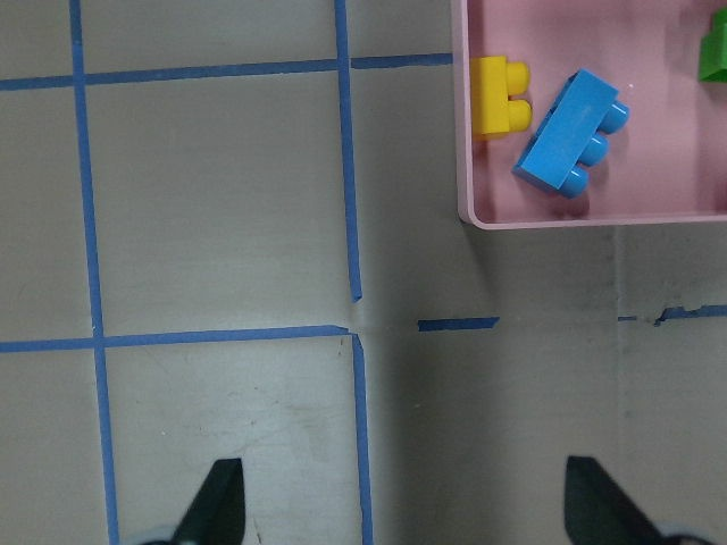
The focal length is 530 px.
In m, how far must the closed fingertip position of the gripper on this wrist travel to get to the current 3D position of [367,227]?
0.332

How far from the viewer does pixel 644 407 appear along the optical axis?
48.1 centimetres

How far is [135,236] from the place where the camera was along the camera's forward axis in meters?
0.480

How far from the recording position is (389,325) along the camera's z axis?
481 millimetres

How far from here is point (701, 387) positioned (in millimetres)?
479

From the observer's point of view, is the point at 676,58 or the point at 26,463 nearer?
the point at 676,58

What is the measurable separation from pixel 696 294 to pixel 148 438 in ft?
1.704

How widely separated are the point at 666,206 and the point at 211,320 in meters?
0.423

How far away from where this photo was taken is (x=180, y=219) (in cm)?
47.9

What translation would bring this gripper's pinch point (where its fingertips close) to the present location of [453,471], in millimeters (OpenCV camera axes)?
(68, 125, 327)

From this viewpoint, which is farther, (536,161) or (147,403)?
(147,403)

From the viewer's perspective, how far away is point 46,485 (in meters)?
0.493

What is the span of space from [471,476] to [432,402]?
7.8cm

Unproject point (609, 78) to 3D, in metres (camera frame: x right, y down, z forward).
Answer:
(0.215, -0.173, 0.465)

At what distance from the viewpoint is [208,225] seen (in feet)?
1.570

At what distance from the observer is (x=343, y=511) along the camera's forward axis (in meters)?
0.491

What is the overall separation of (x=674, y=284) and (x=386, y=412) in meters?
0.285

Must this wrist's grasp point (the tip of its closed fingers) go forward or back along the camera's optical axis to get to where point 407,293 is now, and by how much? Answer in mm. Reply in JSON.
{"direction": "forward", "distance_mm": 319}

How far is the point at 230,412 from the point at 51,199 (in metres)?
0.254

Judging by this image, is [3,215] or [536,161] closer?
[536,161]

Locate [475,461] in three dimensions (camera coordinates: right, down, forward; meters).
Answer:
(0.100, 0.173, 0.486)

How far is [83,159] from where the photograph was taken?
1.565ft

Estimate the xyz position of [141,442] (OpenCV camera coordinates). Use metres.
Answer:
(-0.209, 0.156, 0.490)

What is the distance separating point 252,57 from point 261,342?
257mm

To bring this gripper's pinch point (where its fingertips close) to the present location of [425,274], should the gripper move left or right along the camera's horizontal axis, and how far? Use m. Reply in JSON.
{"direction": "right", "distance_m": 0.041}
